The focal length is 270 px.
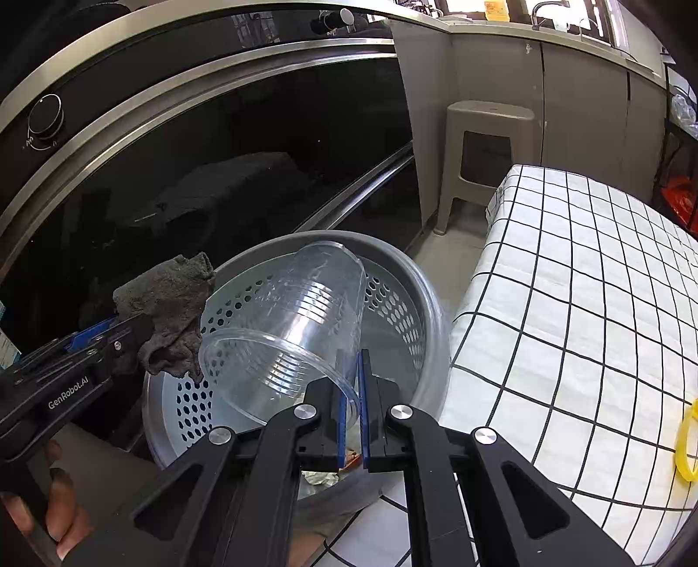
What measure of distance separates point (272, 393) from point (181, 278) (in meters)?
0.103

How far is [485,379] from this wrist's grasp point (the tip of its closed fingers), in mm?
91

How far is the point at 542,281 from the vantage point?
190 millimetres

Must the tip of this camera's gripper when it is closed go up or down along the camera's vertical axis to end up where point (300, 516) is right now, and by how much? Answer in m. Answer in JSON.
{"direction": "down", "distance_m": 0.074}

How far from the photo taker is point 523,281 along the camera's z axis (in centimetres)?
19.5

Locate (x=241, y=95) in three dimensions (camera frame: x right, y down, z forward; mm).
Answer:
(-139, -258, 248)

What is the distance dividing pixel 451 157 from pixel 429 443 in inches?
34.31

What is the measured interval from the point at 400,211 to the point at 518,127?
44.1 centimetres

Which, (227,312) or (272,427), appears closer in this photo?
(272,427)

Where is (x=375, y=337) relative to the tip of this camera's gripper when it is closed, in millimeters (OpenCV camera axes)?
(28, 9, 182)

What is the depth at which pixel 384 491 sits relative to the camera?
11.9cm

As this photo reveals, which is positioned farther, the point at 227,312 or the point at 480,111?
the point at 480,111

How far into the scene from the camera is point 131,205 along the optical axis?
20.5 cm

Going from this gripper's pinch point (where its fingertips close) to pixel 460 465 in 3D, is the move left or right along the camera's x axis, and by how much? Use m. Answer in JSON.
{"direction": "right", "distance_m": 0.031}

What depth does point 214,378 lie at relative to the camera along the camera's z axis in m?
0.114

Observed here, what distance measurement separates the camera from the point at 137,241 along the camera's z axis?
0.744 ft

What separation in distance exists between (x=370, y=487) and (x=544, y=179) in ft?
1.428

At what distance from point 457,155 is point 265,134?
64.0 centimetres

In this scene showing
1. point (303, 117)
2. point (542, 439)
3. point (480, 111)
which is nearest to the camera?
point (542, 439)

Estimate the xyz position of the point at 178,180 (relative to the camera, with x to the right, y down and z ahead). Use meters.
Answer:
(-0.199, -0.135, 0.241)

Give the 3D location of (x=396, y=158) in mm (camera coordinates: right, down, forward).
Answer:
(111, -338, 585)

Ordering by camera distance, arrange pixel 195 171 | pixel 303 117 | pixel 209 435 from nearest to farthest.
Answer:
1. pixel 209 435
2. pixel 195 171
3. pixel 303 117

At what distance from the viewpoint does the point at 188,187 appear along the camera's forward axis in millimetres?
255

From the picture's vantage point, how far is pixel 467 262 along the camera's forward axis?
82.4 centimetres

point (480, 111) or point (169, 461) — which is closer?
point (169, 461)

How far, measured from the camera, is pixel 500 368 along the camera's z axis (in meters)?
0.155

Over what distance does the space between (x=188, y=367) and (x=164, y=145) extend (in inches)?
9.60
